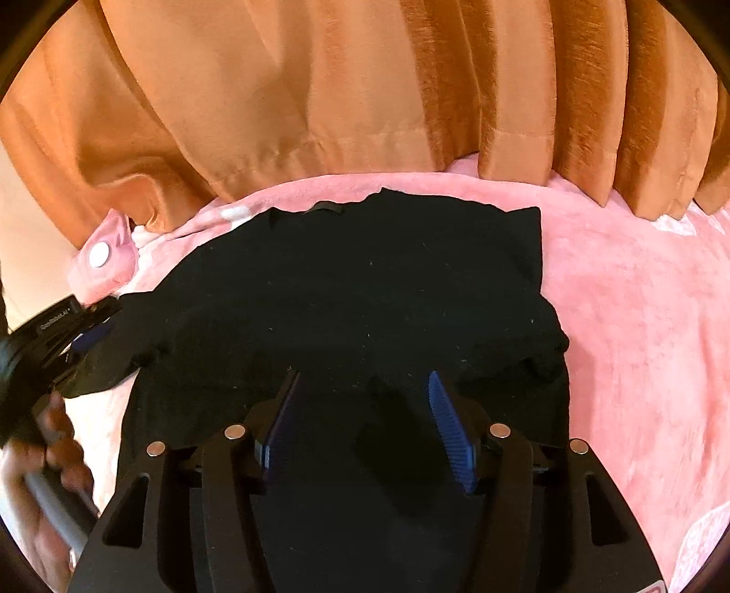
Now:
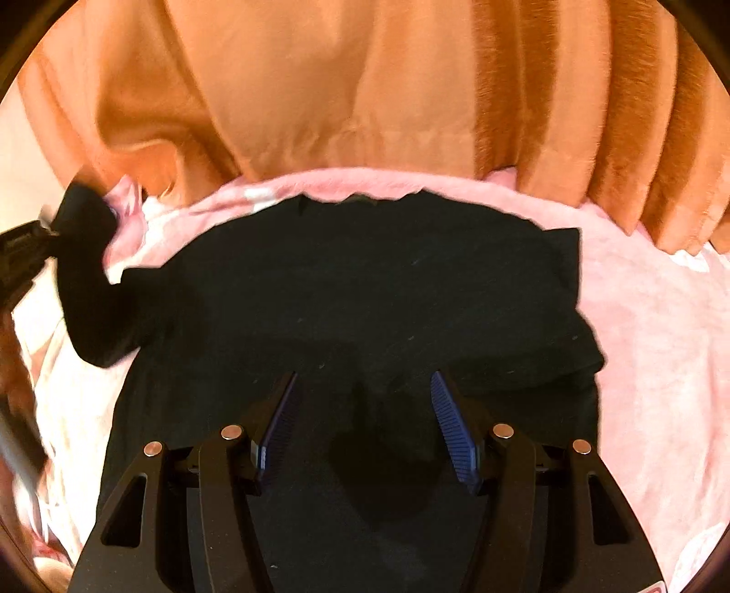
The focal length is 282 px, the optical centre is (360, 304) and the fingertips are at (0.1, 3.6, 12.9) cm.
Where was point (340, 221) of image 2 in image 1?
[309, 229]
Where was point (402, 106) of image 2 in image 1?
[352, 112]
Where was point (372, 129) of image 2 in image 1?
[328, 138]
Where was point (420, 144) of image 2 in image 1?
[376, 146]
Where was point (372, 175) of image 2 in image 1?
[336, 182]
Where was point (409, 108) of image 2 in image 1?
[359, 113]
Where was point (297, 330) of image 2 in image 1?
[284, 337]
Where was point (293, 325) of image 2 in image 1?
[279, 332]
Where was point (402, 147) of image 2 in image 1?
[359, 151]
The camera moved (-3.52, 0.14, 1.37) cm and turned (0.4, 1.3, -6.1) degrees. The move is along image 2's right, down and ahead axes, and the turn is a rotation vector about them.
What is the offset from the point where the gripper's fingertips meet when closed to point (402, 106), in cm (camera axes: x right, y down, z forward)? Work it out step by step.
Match in image 1: (352, 112)
Lens distortion: too large to triangulate
Estimated depth ~ 23.8 cm
Right of the camera ~ 4.3 cm
Down from the camera ~ -20.6 cm
From the fingertips = (right, down, depth) - fingertips = (4.3, -20.6, 23.8) - (0.1, 3.6, 12.9) = (4.2, -24.2, 10.9) cm
Between the fingers? no
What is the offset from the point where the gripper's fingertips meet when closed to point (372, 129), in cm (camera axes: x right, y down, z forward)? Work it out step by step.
Match in image 1: (328, 138)
Lens distortion: too large to triangulate
Estimated depth ~ 26.9 cm
Right of the camera ~ 1.2 cm
Down from the camera ~ -19.5 cm
From the fingertips = (right, down, depth) - fingertips = (1.2, -19.5, 26.9) - (0.1, 3.6, 12.9) = (1.1, -23.1, 14.0) cm
Between the fingers? no
